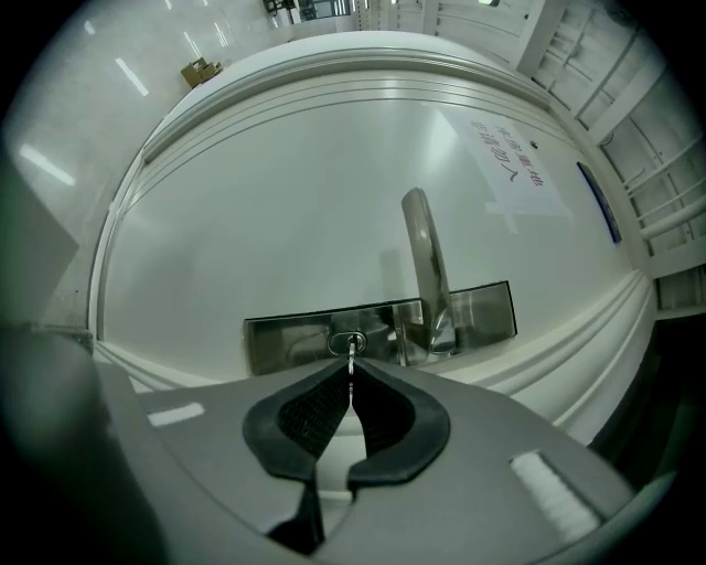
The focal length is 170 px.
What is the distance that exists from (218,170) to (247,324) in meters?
0.314

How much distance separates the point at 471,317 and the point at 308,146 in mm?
347

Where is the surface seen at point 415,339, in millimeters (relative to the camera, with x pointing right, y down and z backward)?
(62, 62, -155)

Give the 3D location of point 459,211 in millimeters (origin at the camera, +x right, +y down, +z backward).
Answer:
(143, -89, -193)

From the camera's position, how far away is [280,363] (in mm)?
159

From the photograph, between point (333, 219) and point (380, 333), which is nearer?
point (380, 333)

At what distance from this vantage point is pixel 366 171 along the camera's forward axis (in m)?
0.214

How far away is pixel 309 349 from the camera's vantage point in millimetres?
161

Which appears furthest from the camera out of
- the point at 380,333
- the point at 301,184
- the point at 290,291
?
the point at 301,184

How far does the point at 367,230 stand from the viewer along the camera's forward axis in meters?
0.193

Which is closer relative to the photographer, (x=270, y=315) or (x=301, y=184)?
(x=270, y=315)

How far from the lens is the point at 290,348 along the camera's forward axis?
0.163m

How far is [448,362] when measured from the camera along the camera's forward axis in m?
0.149

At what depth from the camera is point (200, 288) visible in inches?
7.52

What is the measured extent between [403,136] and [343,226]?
210mm

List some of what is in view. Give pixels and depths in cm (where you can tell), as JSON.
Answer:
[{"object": "lock plate", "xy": [287, 337], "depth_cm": 16.6}, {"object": "small metal key", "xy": [352, 355]}]

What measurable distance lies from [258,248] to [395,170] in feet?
0.714

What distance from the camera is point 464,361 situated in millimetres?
149
